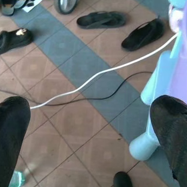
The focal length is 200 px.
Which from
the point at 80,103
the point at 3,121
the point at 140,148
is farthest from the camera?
the point at 80,103

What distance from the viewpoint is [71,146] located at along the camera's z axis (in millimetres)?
812

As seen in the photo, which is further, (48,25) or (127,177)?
(48,25)

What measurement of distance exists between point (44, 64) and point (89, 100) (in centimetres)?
29.8

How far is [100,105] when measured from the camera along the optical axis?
2.829 ft

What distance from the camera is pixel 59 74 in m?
0.940

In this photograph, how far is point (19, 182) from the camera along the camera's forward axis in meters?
0.773

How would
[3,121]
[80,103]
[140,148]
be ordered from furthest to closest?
[80,103] > [140,148] > [3,121]

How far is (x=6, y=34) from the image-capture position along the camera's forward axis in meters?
0.988

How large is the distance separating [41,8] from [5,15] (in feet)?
0.730

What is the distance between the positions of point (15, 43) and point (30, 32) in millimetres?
101

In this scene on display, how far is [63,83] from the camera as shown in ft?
3.021

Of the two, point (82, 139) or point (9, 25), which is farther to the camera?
point (9, 25)

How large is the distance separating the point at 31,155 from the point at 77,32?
0.637 m

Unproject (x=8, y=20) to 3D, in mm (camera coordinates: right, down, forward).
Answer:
(-491, -424, 1101)

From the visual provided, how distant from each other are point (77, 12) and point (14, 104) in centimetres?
106.7

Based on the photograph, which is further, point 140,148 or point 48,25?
point 48,25

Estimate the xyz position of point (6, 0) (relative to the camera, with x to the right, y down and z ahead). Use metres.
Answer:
(-0.513, -0.548, 1.123)

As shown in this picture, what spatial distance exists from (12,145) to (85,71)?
86.3cm

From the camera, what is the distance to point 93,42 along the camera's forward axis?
97.8cm

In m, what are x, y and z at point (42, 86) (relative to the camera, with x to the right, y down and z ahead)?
(-0.242, -0.032, 0.927)

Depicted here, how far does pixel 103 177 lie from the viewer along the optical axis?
2.465ft

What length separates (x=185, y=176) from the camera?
75mm
